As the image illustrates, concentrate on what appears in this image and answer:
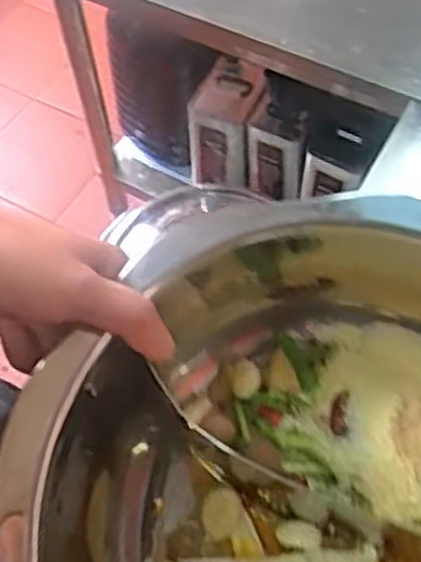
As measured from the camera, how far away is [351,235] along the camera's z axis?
0.472 meters

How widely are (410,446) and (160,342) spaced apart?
17.0 cm

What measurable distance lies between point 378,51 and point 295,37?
0.116 meters

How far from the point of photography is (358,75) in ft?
3.176

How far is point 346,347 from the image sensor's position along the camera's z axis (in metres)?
0.520

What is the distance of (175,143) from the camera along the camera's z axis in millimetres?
1590

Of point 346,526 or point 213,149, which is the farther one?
point 213,149

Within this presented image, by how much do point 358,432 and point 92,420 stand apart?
210mm

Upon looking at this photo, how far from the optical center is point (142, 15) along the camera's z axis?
1106 millimetres

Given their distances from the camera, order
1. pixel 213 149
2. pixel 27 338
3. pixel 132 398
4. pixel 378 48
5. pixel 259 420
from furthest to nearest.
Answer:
1. pixel 213 149
2. pixel 378 48
3. pixel 132 398
4. pixel 259 420
5. pixel 27 338

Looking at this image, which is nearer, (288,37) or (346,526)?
(346,526)

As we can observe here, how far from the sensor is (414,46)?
988 millimetres

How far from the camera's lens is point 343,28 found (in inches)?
40.53

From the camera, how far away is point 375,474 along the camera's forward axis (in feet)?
1.595

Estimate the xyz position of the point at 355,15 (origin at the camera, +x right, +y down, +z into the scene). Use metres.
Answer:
(0.203, -0.371, 1.042)

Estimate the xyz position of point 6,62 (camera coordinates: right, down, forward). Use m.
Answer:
(-0.573, -0.615, 2.155)

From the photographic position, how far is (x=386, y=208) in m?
0.463

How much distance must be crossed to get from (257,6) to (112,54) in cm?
50.7

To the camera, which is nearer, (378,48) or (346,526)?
(346,526)

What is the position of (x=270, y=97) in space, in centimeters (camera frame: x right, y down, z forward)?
(10.6, -32.5, 134.6)

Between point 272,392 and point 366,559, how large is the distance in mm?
112

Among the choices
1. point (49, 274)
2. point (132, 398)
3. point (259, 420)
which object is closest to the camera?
point (49, 274)

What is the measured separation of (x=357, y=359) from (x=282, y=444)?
73mm
